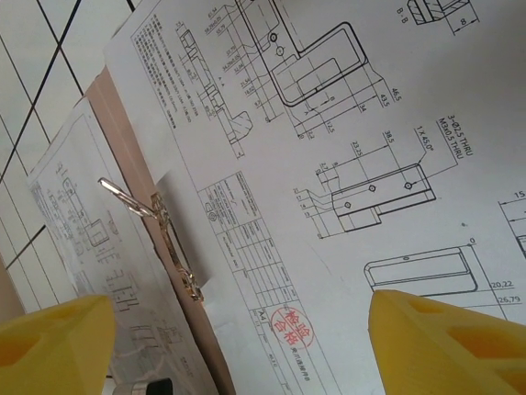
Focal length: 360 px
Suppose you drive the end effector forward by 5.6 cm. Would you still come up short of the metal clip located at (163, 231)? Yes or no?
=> Yes.
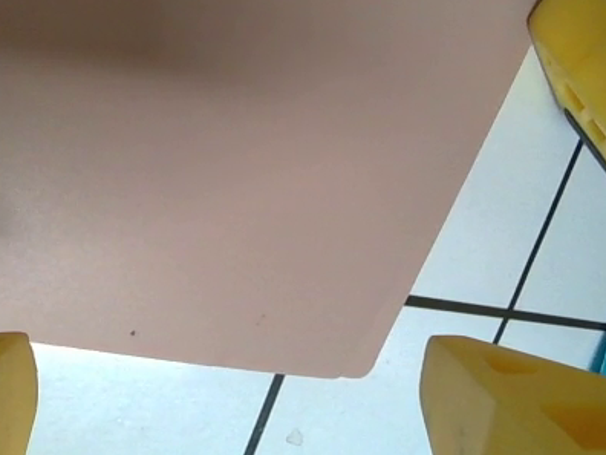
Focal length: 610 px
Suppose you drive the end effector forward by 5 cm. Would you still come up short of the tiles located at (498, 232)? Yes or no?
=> Yes.
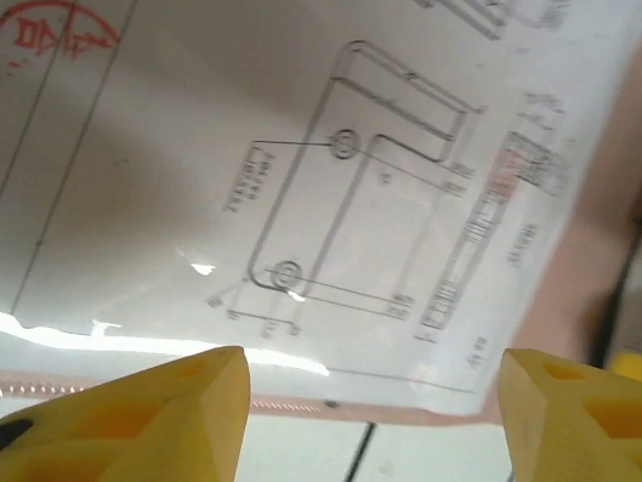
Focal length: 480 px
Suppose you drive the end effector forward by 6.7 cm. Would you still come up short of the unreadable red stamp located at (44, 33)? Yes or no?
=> No.
